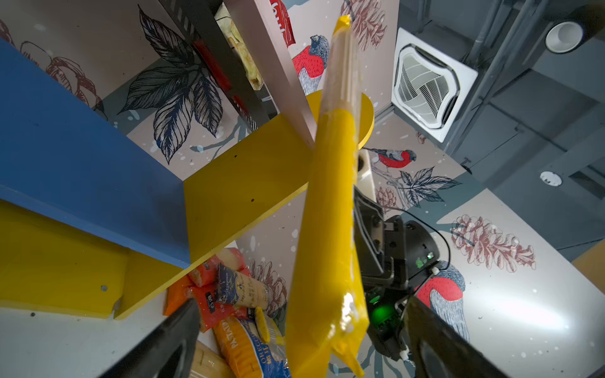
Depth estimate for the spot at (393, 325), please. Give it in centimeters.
about 26 cm
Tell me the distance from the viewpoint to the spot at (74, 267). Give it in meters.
about 0.31 m
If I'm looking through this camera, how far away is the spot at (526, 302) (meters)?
about 0.65 m
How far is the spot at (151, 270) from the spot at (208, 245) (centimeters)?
about 11 cm
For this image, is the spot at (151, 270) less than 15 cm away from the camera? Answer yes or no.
no
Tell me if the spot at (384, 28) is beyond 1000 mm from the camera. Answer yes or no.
no
